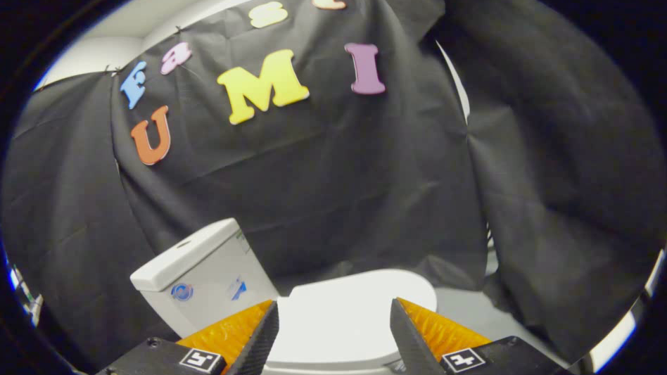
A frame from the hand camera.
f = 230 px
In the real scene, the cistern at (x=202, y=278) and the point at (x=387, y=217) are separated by 90 cm, point to point.
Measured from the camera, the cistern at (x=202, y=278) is 42 cm away.
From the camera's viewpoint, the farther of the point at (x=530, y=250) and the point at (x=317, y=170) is the point at (x=317, y=170).
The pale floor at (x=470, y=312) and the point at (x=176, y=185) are 165 cm apart.
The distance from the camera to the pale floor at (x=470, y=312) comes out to 70 cm.
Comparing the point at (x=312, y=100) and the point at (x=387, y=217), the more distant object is the point at (x=387, y=217).
